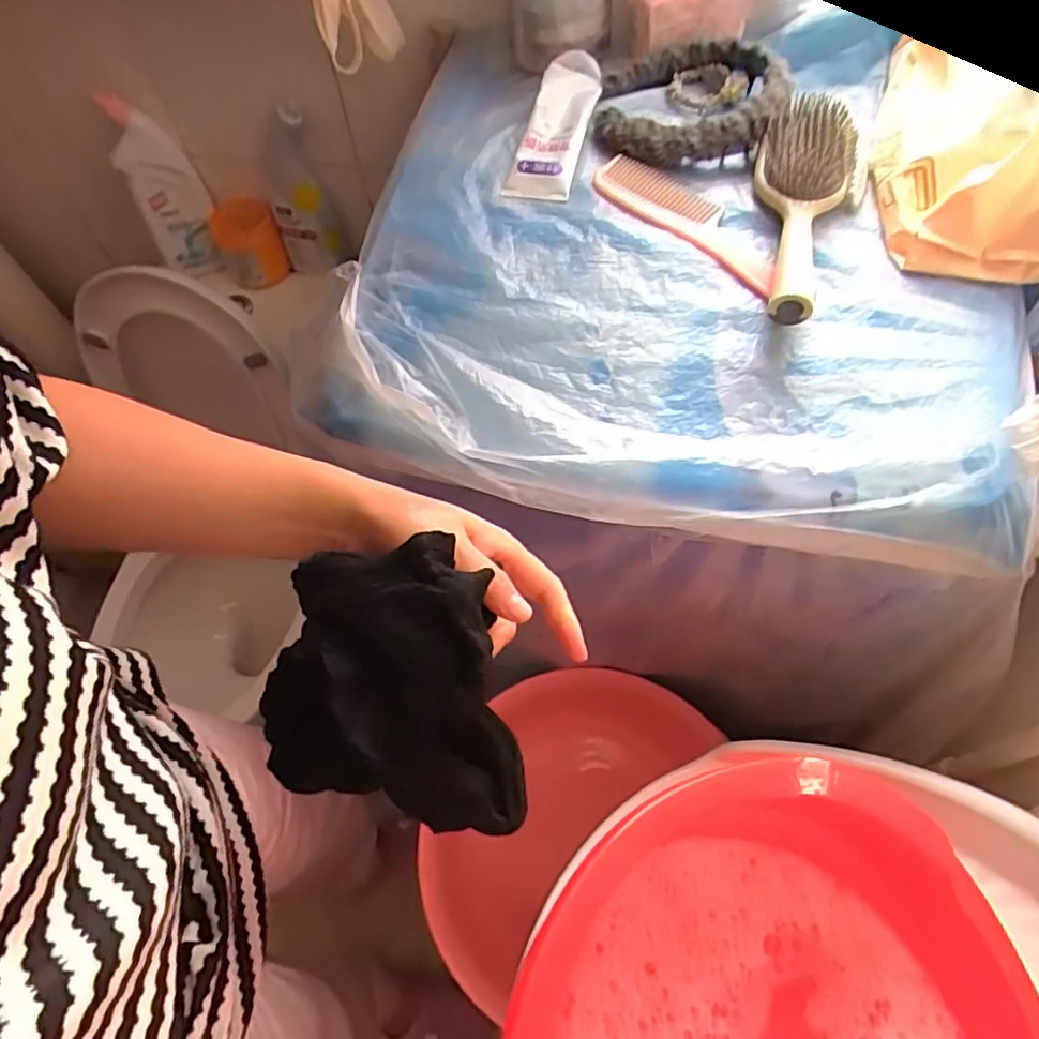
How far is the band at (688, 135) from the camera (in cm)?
56.0
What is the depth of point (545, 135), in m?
0.574
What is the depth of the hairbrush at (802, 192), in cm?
49.2
